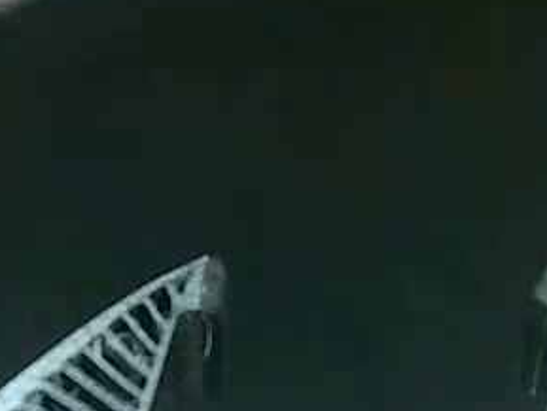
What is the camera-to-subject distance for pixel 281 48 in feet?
1.396

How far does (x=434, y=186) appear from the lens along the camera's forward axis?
348 millimetres

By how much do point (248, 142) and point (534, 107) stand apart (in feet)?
0.437

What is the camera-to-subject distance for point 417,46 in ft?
1.268

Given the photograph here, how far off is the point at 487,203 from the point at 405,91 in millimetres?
71

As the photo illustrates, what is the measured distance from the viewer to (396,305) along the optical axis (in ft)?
1.083

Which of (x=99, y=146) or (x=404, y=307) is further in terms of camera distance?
(x=99, y=146)

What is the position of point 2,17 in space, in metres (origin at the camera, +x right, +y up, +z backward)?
(-0.170, 0.118, -0.533)

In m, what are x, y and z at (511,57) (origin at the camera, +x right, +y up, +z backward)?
(0.102, 0.063, -0.361)

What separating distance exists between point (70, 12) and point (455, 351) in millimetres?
332

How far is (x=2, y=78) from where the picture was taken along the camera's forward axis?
1.720 ft

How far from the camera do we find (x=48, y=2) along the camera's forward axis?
1.702 feet

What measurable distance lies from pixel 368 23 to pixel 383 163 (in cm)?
8.2

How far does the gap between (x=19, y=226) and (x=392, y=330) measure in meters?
0.223

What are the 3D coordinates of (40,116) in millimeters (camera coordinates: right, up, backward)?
(-133, 51, -489)

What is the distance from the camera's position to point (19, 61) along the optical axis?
52.3 cm

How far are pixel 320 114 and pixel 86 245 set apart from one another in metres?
0.134

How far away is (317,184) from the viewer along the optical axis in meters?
0.375

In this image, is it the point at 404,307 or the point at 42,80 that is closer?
the point at 404,307

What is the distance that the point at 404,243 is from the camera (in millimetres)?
342

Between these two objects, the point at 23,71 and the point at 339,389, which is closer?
the point at 339,389
